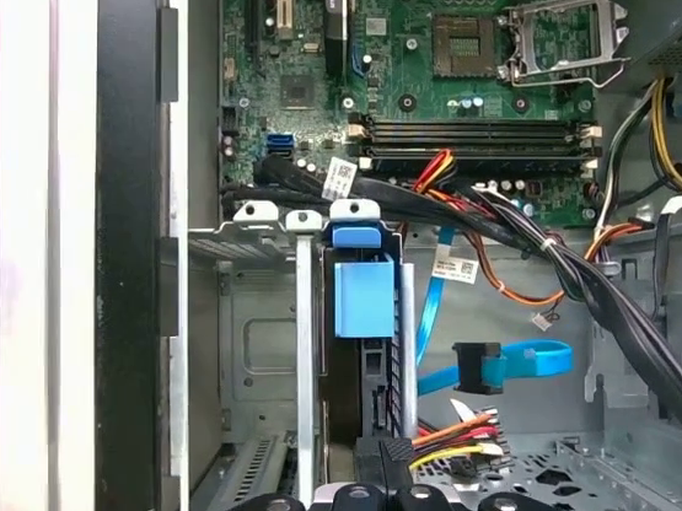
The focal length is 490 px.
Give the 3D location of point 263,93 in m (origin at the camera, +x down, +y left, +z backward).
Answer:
(-0.104, 0.050, -0.320)

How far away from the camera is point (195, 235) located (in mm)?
181

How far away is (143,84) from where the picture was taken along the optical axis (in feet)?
0.515

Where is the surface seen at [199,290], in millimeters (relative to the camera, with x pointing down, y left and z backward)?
(20, 79, -275)

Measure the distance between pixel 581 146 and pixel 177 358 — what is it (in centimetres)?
27.4

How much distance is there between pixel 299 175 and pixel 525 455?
0.758 feet

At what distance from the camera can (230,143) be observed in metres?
0.308

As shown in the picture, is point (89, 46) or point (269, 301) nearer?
point (89, 46)

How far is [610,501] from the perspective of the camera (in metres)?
0.238

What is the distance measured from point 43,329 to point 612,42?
340 millimetres

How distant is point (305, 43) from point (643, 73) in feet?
0.715

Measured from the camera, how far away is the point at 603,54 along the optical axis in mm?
304

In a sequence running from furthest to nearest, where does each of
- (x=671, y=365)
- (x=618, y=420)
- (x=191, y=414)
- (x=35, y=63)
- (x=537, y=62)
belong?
1. (x=537, y=62)
2. (x=618, y=420)
3. (x=191, y=414)
4. (x=671, y=365)
5. (x=35, y=63)

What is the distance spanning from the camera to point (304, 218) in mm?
172

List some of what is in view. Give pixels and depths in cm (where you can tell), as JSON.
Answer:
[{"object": "black connector", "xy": [462, 467], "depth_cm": 27.1}, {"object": "blue flat cable", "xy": [514, 364]}, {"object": "disk", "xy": [364, 377], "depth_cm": 17.4}]

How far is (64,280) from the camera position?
0.153 m

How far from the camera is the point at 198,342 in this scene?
0.880 ft

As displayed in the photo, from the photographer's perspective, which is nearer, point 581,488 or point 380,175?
point 581,488
